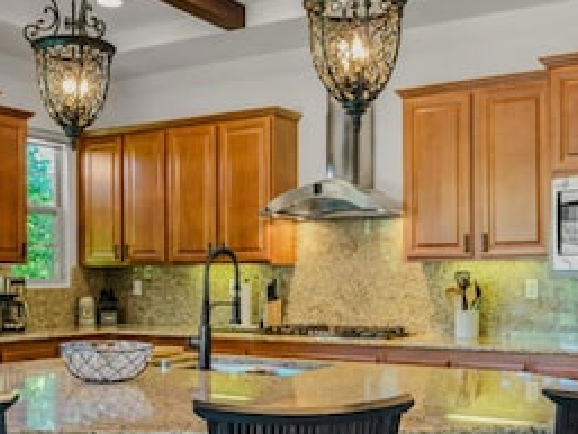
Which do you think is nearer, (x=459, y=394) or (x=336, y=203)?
(x=459, y=394)

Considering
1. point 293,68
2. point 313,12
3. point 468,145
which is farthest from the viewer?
point 293,68

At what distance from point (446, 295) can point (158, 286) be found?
231cm

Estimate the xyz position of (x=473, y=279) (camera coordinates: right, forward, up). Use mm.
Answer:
(1122, 5274, -389)

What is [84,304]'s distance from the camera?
6.43 m

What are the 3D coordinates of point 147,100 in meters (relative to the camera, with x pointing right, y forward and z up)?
(-1.08, 6.66, 0.88)

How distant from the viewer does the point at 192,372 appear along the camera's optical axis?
3186 mm

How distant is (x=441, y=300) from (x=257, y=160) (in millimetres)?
1499

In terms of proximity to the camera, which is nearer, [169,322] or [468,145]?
[468,145]

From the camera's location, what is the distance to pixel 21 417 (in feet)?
7.11

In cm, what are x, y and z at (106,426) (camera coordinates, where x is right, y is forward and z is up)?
(-44, 205, -50)

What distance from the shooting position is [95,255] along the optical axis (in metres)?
6.40

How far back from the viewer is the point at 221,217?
5840 millimetres

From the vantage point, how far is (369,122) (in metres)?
5.63

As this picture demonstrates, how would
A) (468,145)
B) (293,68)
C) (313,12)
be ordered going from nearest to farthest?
(313,12) → (468,145) → (293,68)

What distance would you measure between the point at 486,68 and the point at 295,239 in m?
1.67

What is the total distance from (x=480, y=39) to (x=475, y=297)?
1.55m

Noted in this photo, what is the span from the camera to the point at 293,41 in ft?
18.8

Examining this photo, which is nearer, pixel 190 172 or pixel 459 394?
pixel 459 394

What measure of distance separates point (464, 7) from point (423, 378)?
2.79 meters

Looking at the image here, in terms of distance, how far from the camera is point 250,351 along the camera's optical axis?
5240 mm

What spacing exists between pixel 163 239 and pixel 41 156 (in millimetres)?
1187

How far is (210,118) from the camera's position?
233 inches
